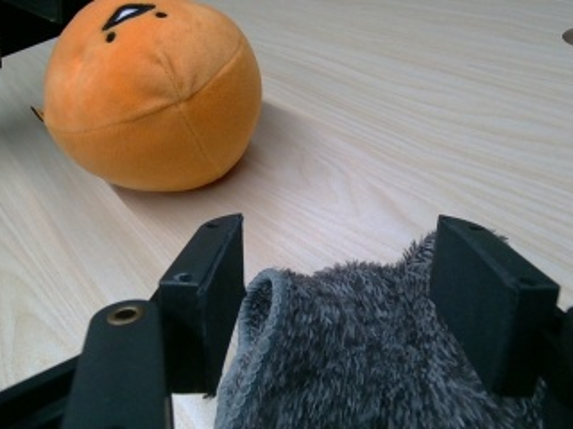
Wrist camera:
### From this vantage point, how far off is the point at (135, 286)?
Looks like 208 millimeters.

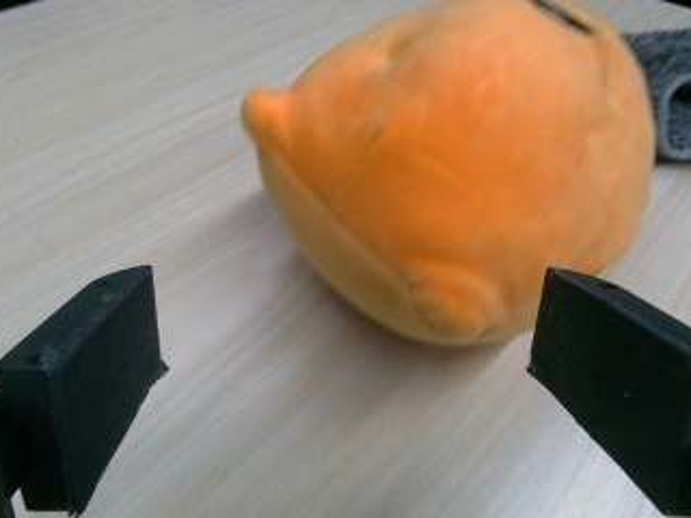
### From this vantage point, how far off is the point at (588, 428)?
Looks like 87 millimeters.

